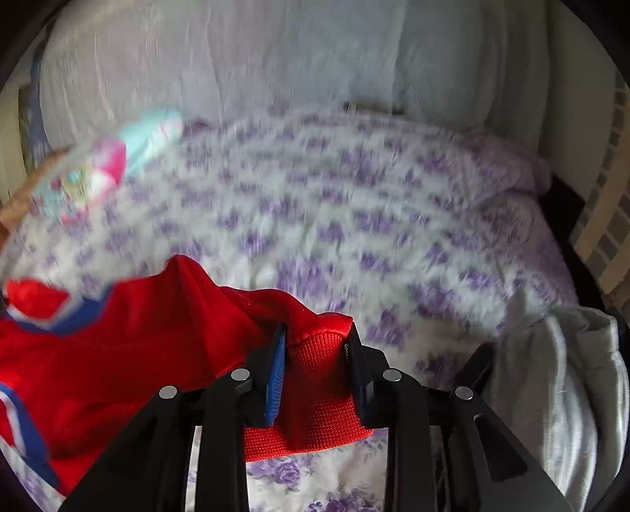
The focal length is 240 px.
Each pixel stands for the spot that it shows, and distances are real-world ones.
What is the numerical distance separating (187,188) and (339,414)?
47.1 centimetres

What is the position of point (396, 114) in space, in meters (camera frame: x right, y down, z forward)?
(0.179, -0.344, 0.440)

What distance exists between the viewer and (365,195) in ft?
1.292

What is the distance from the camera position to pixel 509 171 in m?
0.346

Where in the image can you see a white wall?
(276, 59)

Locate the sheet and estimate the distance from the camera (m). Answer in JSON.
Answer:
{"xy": [354, 221], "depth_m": 0.350}

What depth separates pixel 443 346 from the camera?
0.716 ft

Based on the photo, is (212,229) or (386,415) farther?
(212,229)

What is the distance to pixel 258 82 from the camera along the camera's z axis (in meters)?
0.456

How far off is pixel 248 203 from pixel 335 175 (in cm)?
16.3

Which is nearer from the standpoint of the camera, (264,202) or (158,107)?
(264,202)

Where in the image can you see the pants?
[118, 347]

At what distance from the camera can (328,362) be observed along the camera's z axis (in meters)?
0.099

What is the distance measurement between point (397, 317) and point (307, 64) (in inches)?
21.20

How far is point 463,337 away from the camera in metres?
0.225

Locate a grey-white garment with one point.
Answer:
[559, 386]

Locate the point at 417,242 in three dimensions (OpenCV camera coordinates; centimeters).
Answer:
(14.8, -3.8, 33.2)

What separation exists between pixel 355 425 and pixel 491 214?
1.612 feet

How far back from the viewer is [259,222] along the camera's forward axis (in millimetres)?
342

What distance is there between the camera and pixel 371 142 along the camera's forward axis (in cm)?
42.6

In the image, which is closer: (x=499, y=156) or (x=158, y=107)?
(x=499, y=156)
